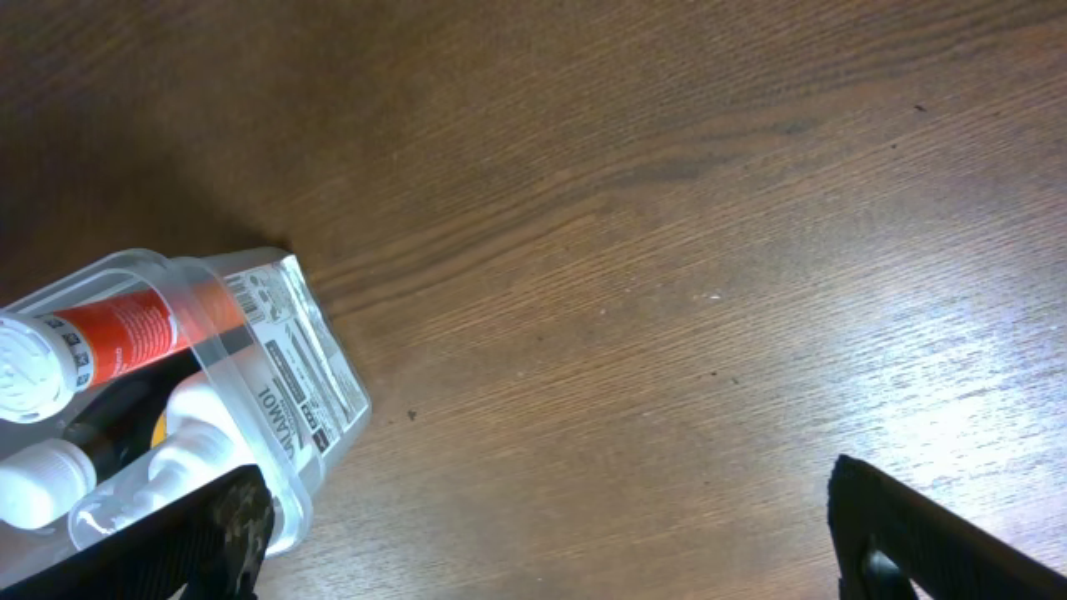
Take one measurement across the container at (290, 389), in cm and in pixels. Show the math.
Actual span ~ 12.8 cm
Edge pixels: (118, 253), (339, 460)
Apparent span = sqrt((339 - 118)**2 + (460 - 253)**2) = 303 px
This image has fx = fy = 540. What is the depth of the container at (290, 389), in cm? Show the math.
Distance from the camera = focal length * actual span / apparent span = 540 * 12.8 / 303 = 22.8 cm
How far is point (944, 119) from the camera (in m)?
0.24
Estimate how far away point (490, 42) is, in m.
0.26
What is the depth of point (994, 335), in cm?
25.6
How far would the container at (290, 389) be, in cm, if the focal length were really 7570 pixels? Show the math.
Distance from the camera = focal length * actual span / apparent span = 7570 * 12.8 / 303 = 319.8 cm
